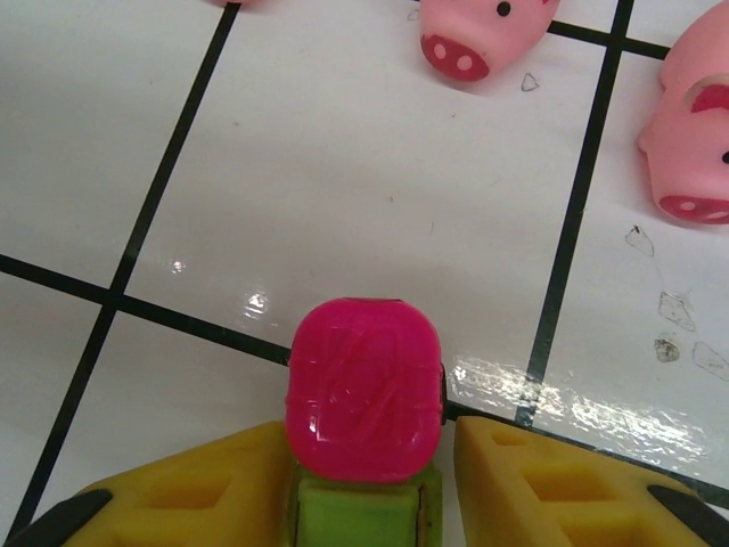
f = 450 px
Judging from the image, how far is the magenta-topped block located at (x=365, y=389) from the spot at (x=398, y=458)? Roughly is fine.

1 centimeter

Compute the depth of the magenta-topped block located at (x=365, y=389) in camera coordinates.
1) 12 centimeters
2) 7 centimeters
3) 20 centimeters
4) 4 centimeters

2

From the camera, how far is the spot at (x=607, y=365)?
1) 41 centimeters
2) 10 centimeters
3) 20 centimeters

2

